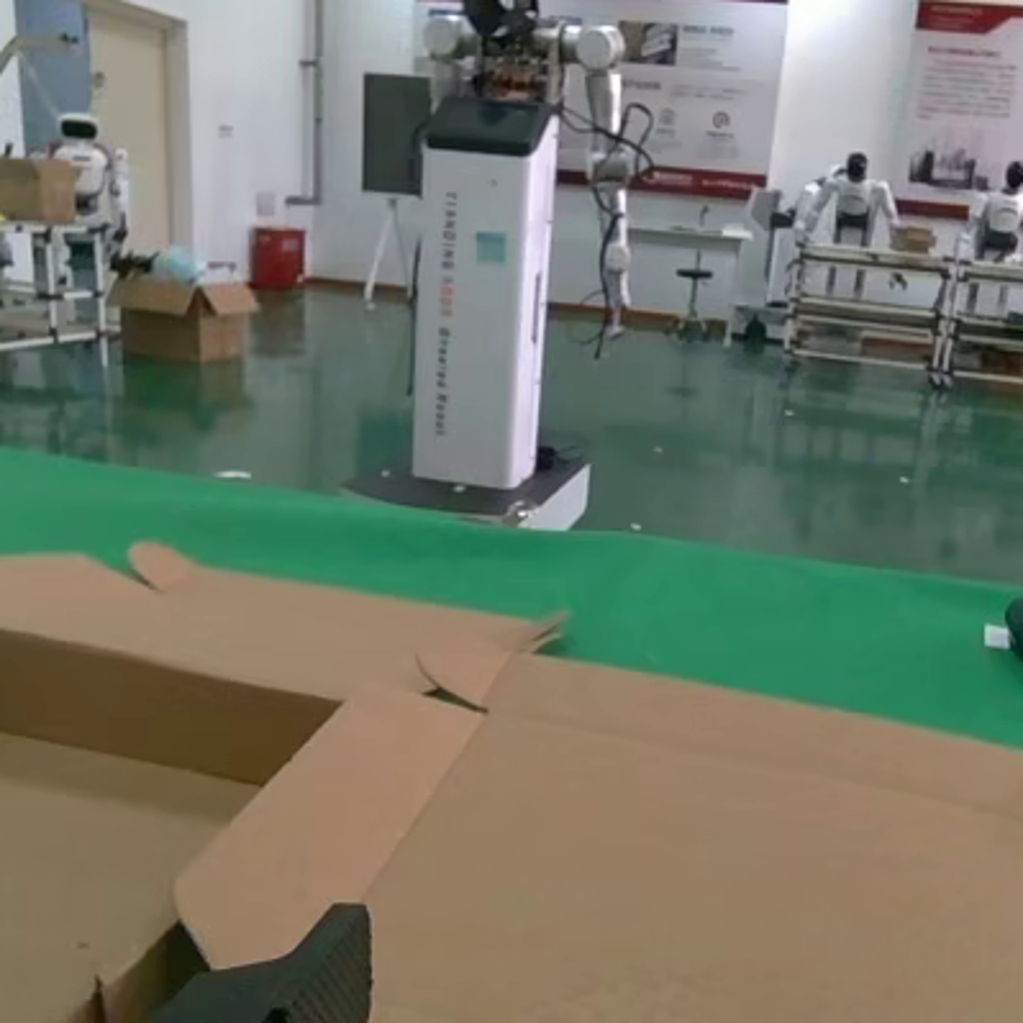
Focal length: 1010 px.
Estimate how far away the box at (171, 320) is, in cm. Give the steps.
Real span ~ 61.3 cm
Opposite edges: (125, 318), (248, 325)
Span in pixels = sqrt((248 - 125)**2 + (325 - 318)**2) = 123 px
Depth = focal length * real span / span in pixels = 1010 * 61.3 / 123 = 503.4 cm
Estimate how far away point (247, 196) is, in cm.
657.2
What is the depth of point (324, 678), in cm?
49.1
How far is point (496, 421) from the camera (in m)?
2.558
